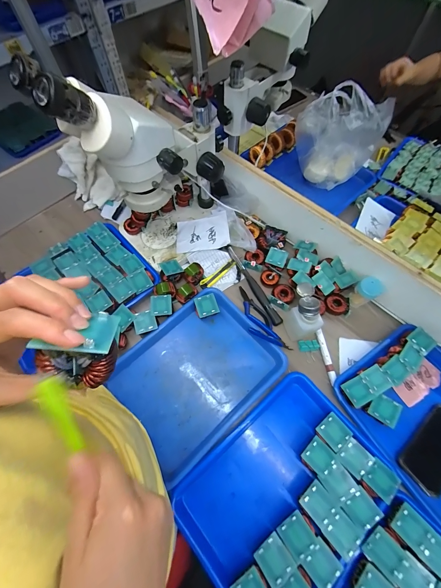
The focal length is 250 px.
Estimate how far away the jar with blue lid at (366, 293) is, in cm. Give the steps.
Endpoints: (349, 301), (383, 284)
Physical span ≈ 8.7 cm
Span in the image = √((383 − 349)² + (301 − 284)²) = 38 px
Depth = focal length × physical span ÷ span in the image = 250 × 8.7 ÷ 38 = 57.2 cm
